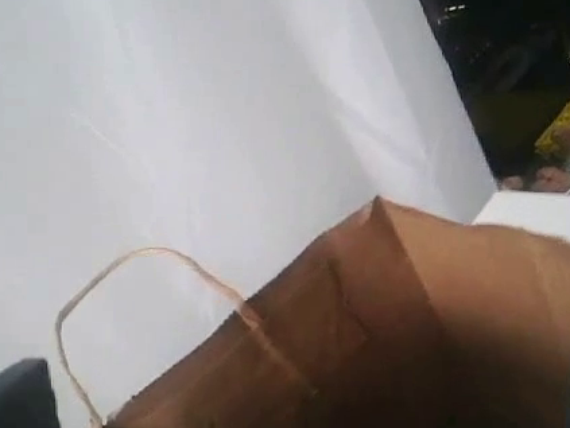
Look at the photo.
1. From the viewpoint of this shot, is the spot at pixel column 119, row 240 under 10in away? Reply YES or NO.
NO
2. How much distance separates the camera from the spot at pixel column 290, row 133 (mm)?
582mm
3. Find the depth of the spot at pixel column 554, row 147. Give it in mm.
1720mm
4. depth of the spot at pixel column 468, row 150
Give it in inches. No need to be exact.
27in
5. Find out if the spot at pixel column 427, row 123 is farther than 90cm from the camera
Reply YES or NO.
NO
